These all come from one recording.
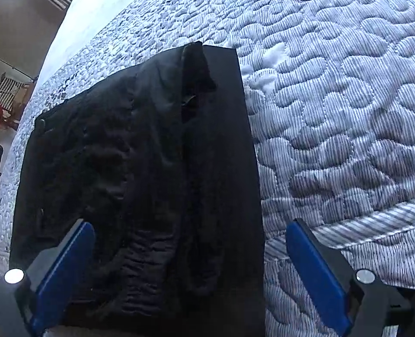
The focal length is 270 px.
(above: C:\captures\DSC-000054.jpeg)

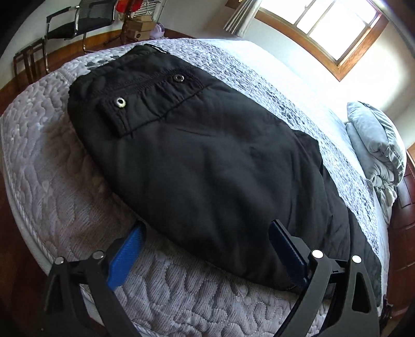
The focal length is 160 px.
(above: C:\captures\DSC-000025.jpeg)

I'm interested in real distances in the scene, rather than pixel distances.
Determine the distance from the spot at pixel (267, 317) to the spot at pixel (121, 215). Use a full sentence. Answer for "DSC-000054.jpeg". The distance of the spot at pixel (267, 317) from the spot at pixel (121, 215) is about 4.4 in.
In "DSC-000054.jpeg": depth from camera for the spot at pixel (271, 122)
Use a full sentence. From the lens, the spot at pixel (271, 122) is about 7.1 in away.
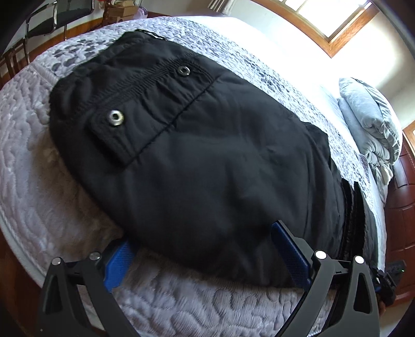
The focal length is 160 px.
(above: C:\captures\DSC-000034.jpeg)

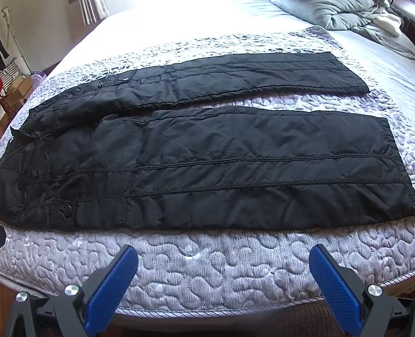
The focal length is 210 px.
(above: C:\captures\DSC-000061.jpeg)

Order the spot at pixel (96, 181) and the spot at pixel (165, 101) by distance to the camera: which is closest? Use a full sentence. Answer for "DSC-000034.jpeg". Of the spot at pixel (96, 181) and the spot at pixel (165, 101), the shallower in depth is the spot at pixel (96, 181).
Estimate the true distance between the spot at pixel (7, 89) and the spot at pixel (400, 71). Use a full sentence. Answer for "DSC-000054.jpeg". The estimated distance from the spot at pixel (400, 71) to the spot at pixel (7, 89) is 112.8 in.
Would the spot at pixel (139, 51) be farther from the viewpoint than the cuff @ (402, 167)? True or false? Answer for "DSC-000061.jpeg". True
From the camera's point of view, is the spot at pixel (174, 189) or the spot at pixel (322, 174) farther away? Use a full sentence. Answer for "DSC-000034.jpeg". In terms of distance to the camera, between the spot at pixel (322, 174) and the spot at pixel (174, 189) the larger belongs to the spot at pixel (322, 174).
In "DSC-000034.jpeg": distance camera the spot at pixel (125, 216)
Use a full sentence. From the lens, the spot at pixel (125, 216) is about 3.0 in away.
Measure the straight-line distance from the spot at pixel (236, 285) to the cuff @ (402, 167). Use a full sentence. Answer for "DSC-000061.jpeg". In the real scene, the spot at pixel (236, 285) and the cuff @ (402, 167) are separated by 12.8 in, point to point.
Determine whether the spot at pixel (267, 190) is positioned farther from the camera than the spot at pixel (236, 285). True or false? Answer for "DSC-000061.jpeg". True
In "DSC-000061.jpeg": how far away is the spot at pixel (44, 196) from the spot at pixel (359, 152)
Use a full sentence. From the spot at pixel (359, 152) to the spot at pixel (44, 196) it is 20.9 in.
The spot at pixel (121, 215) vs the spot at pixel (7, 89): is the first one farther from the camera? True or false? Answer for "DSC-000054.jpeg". False
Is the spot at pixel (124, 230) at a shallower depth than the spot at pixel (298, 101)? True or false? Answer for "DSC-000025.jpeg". True
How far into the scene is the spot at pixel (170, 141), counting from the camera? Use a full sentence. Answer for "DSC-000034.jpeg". Looking through the camera, the spot at pixel (170, 141) is about 4.0 in away.
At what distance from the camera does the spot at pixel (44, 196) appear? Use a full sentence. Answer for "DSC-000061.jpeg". In camera coordinates, the spot at pixel (44, 196) has a depth of 11.3 in.
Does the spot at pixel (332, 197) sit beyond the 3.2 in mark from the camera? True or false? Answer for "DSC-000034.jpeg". True
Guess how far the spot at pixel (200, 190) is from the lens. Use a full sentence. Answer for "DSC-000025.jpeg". The distance from the camera to the spot at pixel (200, 190) comes out to 4.4 in.
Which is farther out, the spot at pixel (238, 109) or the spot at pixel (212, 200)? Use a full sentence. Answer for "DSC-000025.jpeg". Out of the spot at pixel (238, 109) and the spot at pixel (212, 200), the one further from the camera is the spot at pixel (238, 109).
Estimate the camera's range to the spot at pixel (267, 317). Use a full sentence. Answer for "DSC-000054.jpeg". From the lens, the spot at pixel (267, 317) is about 5.9 in away.
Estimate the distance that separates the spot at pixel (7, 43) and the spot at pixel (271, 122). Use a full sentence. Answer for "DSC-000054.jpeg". The distance from the spot at pixel (7, 43) to the spot at pixel (271, 122) is 114.3 in.
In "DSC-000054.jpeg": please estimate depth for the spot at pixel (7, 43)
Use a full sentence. The spot at pixel (7, 43) lies at roughly 73.3 in from the camera.
